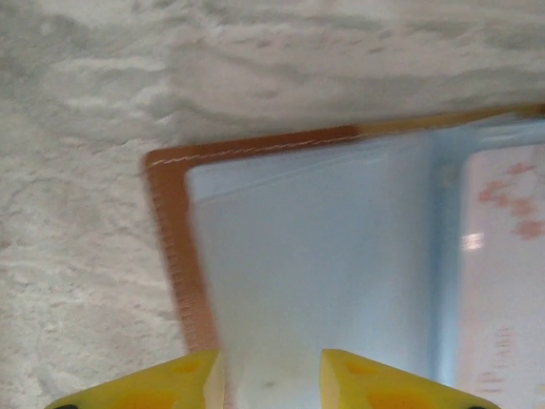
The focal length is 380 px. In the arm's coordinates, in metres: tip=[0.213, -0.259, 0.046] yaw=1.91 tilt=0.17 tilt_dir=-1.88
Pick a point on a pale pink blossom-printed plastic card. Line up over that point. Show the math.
Pale pink blossom-printed plastic card: pixel (512, 347)
Where the gripper would land: (282, 309)
Offset right in the image ≈ 0.064 m
Offset up in the image ≈ -0.001 m
Image right, in the arm's axes = (cos(yaw), sin(yaw)) = (cos(1.91), sin(1.91)) = (-0.333, 0.943)
Image up, in the arm's axes = (-sin(yaw), cos(yaw)) = (-0.943, -0.333)
Move = offset right · image right + offset up · image up = 0.064 · (-0.333, 0.943) + (-0.001) · (-0.943, -0.333) = (-0.020, 0.061) m
Goal = tip + move = (0.213, -0.259) + (-0.020, 0.061) = (0.193, -0.198) m
Length of the move = √((-0.020)² + 0.061²) = 0.064 m
Already lined up (within 0.02 m)? 0.064 ≥ 0.02, so no
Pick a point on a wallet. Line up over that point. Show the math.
Wallet: pixel (309, 242)
Where the gripper would land: (282, 309)
Offset right in the image ≈ 0.007 m
Offset up in the image ≈ 0.024 m
Image right, in the arm's axes = (cos(yaw), sin(yaw)) = (cos(1.91), sin(1.91)) = (-0.333, 0.943)
Image up, in the arm's axes = (-sin(yaw), cos(yaw)) = (-0.943, -0.333)
Move = offset right · image right + offset up · image up = 0.007 · (-0.333, 0.943) + 0.024 · (-0.943, -0.333) = (-0.025, -0.001) m
Goal = tip + move = (0.213, -0.259) + (-0.025, -0.001) = (0.188, -0.260) m
Length of the move = √((-0.025)² + (-0.001)²) = 0.025 m
Already lined up (within 0.02 m)? 0.025 ≥ 0.02, so no
